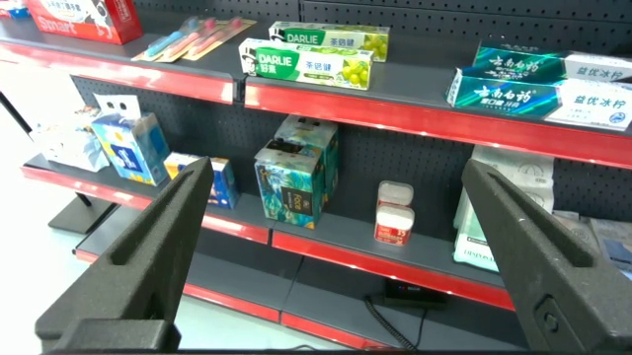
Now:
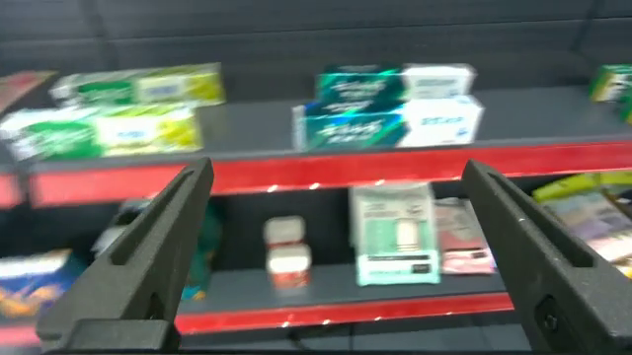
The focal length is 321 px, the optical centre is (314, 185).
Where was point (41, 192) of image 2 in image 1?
[251, 98]
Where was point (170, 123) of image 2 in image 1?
[353, 62]
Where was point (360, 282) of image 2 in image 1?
[455, 258]
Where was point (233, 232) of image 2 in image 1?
[346, 186]
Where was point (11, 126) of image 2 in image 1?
[245, 46]
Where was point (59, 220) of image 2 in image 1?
[216, 142]
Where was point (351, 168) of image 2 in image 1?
[496, 130]
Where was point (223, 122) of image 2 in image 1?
[386, 75]
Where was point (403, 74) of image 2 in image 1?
[563, 59]
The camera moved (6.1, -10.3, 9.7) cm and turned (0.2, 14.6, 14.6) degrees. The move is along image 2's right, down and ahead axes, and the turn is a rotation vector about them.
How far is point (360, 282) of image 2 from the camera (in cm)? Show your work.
Match in image 1: (455, 258)
Lens distortion: small
Without the rotation = (455, 258) rotated by (-0.2, -14.6, -14.6) degrees = (379, 228)
Disparity in y = 228 − 282 = -54 px
Pixels from centre = 228 − 185 = 43 px
Depth = (focal length × move down − pixels from centre × move ahead) ÷ disparity = (321 × (-10.3) − 43 × 9.7) ÷ (-54) = (-3306.3 − 417.1) ÷ (-54) = -3723.4 ÷ (-54) = 69.0 cm
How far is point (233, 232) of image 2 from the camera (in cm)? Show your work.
Match in image 1: (346, 186)
Lens distortion: small
Without the rotation = (346, 186) rotated by (-0.2, -14.6, -14.6) degrees = (264, 189)
Disparity in y = 189 − 232 = -43 px
Pixels from centre = 189 − 185 = 4 px
Depth = (focal length × move down − pixels from centre × move ahead) ÷ disparity = (321 × (-10.3) − 4 × 9.7) ÷ (-43) = (-3306.3 − 38.8) ÷ (-43) = -3345.1 ÷ (-43) = 77.8 cm
